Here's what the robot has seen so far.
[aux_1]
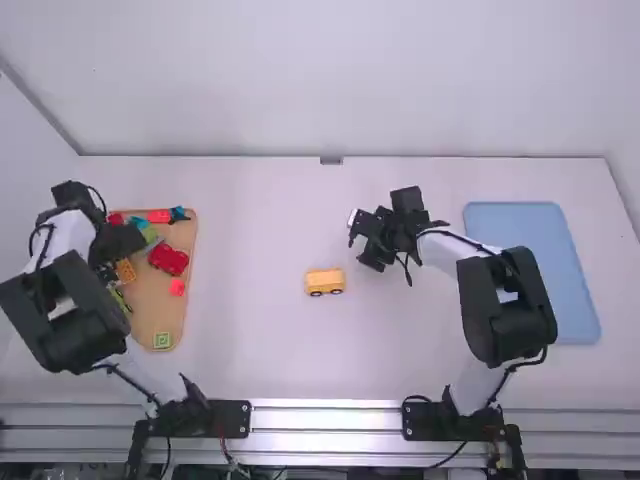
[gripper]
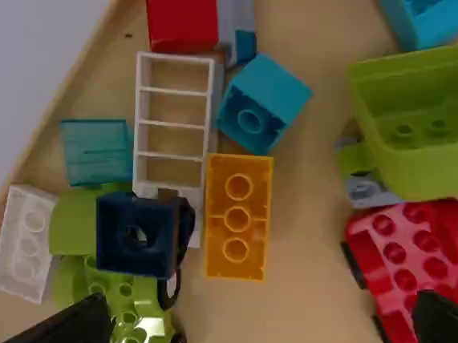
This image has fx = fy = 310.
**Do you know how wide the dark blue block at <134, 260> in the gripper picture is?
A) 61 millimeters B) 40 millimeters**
B)

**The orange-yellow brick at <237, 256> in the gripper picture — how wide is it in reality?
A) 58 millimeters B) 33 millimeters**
B)

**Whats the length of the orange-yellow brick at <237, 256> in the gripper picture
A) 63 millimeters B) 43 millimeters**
A)

